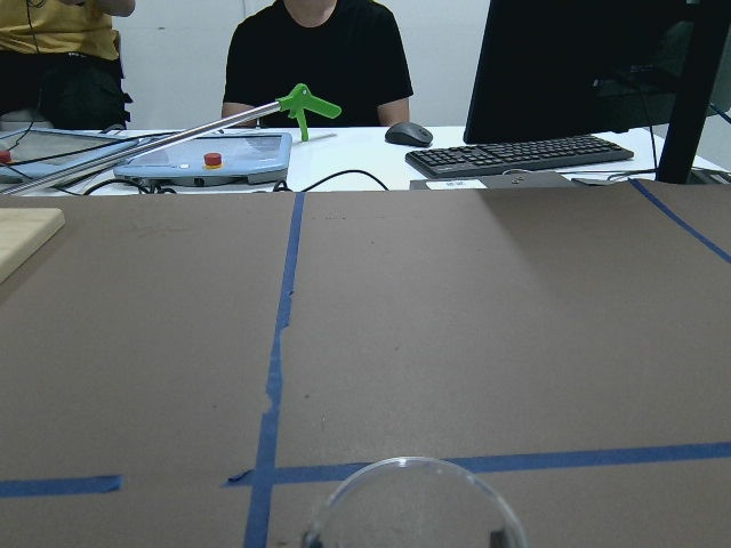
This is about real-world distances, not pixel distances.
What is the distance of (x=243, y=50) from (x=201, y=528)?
134.0cm

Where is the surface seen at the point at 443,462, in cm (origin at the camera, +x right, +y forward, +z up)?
(4.0, 27.5, -9.9)

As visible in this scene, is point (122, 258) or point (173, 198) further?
point (173, 198)

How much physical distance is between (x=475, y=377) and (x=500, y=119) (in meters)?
0.424

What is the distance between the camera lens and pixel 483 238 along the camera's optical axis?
516mm

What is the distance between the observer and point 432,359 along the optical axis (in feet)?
1.161

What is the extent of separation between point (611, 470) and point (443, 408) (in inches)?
3.69

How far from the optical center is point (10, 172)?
0.884m

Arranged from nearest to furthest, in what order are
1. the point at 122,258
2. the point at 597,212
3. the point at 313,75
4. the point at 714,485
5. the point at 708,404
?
the point at 714,485 → the point at 708,404 → the point at 122,258 → the point at 597,212 → the point at 313,75

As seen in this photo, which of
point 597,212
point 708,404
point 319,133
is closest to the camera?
point 708,404

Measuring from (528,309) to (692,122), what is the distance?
1.473 feet

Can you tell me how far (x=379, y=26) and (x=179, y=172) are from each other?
0.728 meters

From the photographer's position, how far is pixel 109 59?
1.546 meters

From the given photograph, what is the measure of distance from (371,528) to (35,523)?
0.157 metres

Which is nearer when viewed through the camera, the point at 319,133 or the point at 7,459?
the point at 7,459

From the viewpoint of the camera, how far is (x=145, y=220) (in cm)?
54.3

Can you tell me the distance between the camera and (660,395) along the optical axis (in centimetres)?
32.5

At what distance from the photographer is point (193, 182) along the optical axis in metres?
0.898

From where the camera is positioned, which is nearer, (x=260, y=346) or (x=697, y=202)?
(x=260, y=346)

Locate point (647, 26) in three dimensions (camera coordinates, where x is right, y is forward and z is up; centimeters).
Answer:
(35.5, 66.6, 31.1)

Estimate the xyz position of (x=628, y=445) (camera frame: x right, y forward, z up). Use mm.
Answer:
(144, 291, -96)

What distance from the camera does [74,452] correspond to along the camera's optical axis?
28.3cm

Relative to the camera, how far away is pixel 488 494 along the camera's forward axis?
0.259 meters
